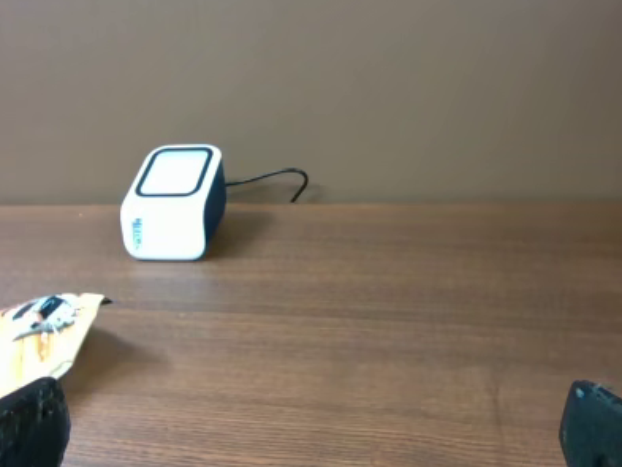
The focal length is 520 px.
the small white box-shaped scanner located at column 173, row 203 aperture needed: 4.1 in
